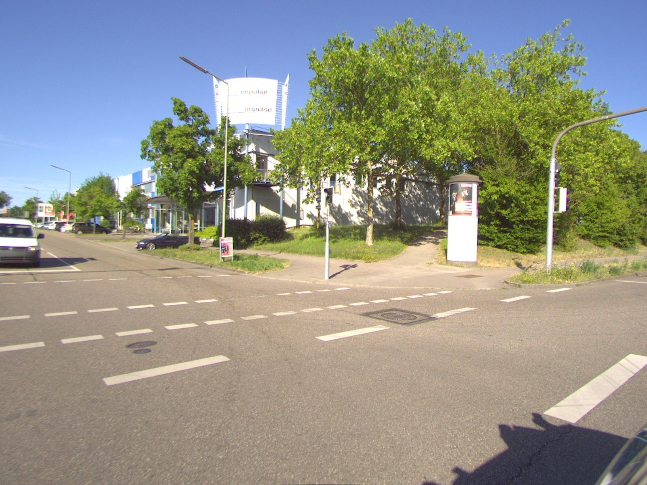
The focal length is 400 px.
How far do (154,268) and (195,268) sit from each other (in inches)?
63.4

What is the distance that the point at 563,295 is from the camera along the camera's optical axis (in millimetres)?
10748

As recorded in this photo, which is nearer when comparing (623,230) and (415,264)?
(415,264)

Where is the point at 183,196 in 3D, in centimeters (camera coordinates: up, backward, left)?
(271, -2429, 849)

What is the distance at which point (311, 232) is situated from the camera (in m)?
32.9

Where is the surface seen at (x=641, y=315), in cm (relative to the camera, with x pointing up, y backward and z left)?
(-141, -800, -634)

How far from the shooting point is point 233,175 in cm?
2887

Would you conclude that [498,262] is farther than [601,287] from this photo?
Yes

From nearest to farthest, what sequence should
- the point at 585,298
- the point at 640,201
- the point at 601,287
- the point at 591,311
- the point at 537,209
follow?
1. the point at 591,311
2. the point at 585,298
3. the point at 601,287
4. the point at 537,209
5. the point at 640,201

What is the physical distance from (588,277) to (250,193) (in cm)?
3000

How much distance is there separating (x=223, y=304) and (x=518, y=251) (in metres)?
19.4

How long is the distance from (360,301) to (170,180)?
58.3 feet

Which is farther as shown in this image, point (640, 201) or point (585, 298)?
point (640, 201)

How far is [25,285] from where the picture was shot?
10.6 metres

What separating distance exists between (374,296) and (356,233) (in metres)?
19.0

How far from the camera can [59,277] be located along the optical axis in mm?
12544

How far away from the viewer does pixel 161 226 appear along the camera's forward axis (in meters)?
50.9

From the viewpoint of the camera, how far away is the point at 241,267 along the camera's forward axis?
16121 millimetres

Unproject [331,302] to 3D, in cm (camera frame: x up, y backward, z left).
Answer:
(-134, -930, -19)

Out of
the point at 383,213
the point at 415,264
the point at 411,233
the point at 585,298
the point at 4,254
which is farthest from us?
the point at 383,213

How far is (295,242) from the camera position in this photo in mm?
29559

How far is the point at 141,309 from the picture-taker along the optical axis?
26.1 ft

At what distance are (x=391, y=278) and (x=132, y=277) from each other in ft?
28.0
